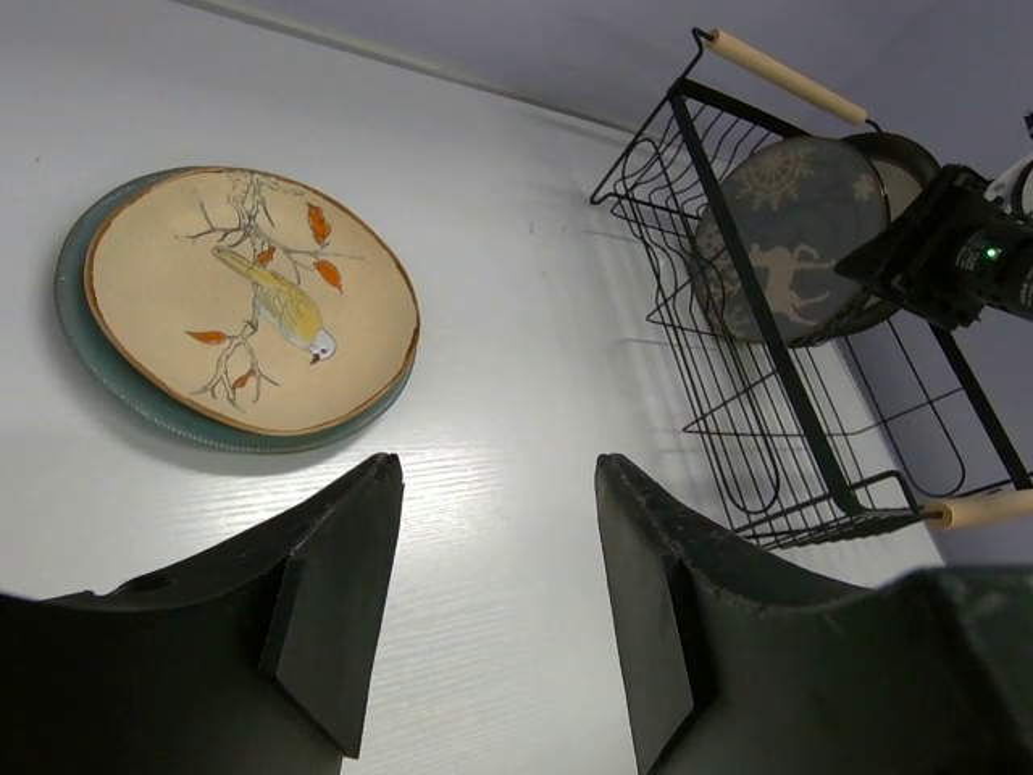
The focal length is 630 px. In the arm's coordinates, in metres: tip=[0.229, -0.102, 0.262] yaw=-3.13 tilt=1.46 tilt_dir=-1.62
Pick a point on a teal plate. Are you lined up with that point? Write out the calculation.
Teal plate: at (78, 315)
Going straight down, the gripper lands at: (280, 644)
Gap right in the image ≈ -0.140 m
Gap up in the image ≈ 0.155 m
Image right, in the arm's axes = (cos(yaw), sin(yaw)) = (cos(-3.13), sin(-3.13)) = (-1.000, -0.012)
Image up, in the arm's axes = (-sin(yaw), cos(yaw)) = (0.012, -1.000)
Move = gap right × image right + gap up × image up = -0.140 × (-1.000, -0.012) + 0.155 × (0.012, -1.000) = (0.142, -0.153) m
Goal = tip + move = (0.229, -0.102) + (0.142, -0.153) = (0.371, -0.255) m
Length of the move = √(0.142² + (-0.153)²) = 0.209 m
Lined up (within 0.02 m)? 0.209 ≥ 0.02, so no
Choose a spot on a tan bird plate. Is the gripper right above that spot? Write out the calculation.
Tan bird plate: at (259, 299)
Going straight down, the gripper lands at: (280, 644)
Gap right in the image ≈ -0.055 m
Gap up in the image ≈ 0.199 m
Image right, in the arm's axes = (cos(yaw), sin(yaw)) = (cos(-3.13), sin(-3.13)) = (-1.000, -0.012)
Image up, in the arm's axes = (-sin(yaw), cos(yaw)) = (0.012, -1.000)
Move = gap right × image right + gap up × image up = -0.055 × (-1.000, -0.012) + 0.199 × (0.012, -1.000) = (0.057, -0.198) m
Goal = tip + move = (0.229, -0.102) + (0.057, -0.198) = (0.286, -0.300) m
Length of the move = √(0.057² + (-0.198)²) = 0.206 m
Lined up (within 0.02 m)? 0.206 ≥ 0.02, so no
